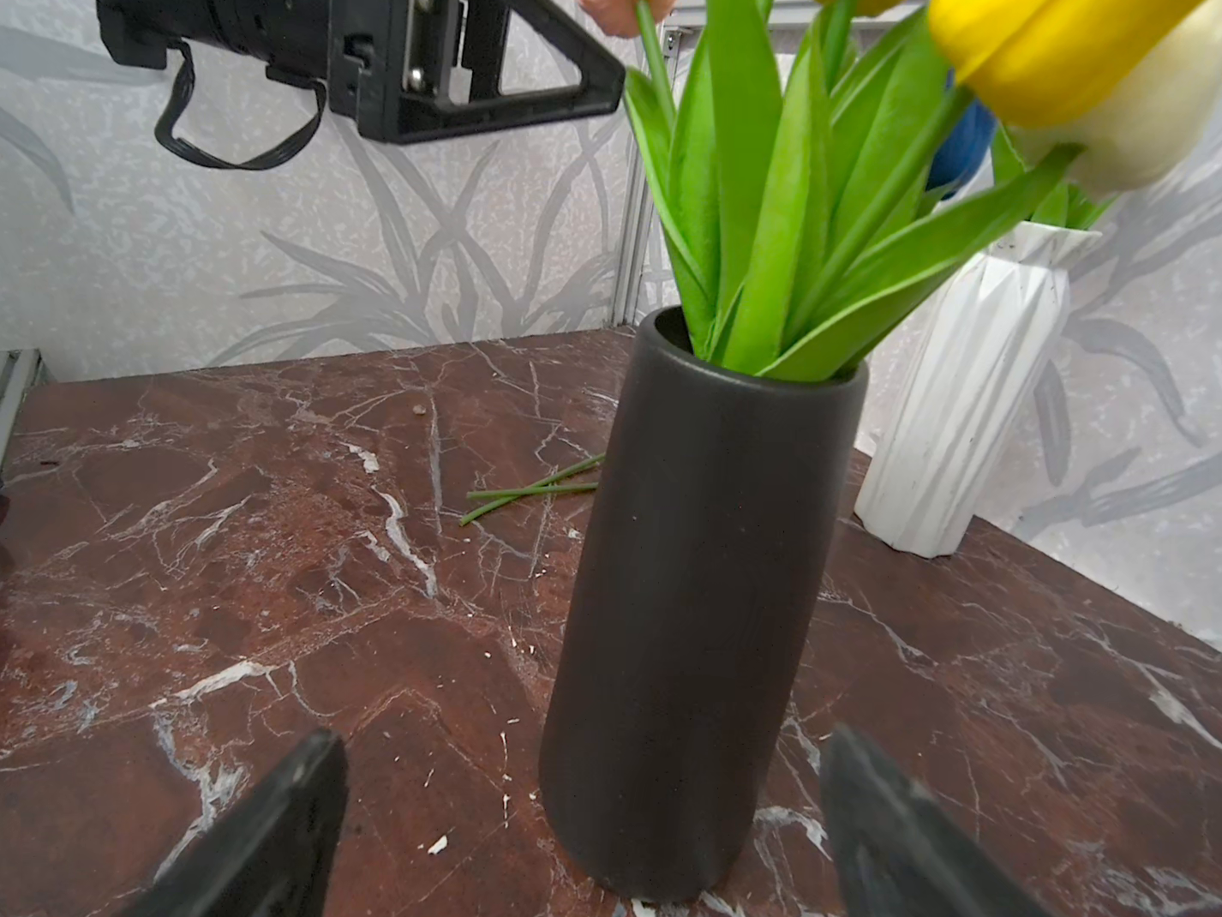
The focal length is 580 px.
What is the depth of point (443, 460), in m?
0.50
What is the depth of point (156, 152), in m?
0.57
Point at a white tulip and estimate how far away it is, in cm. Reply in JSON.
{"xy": [1143, 126], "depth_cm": 10.9}
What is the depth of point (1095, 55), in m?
0.09
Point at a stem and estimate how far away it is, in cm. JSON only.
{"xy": [646, 15], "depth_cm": 16.6}
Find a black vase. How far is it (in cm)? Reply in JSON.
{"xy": [715, 508], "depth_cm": 16.3}
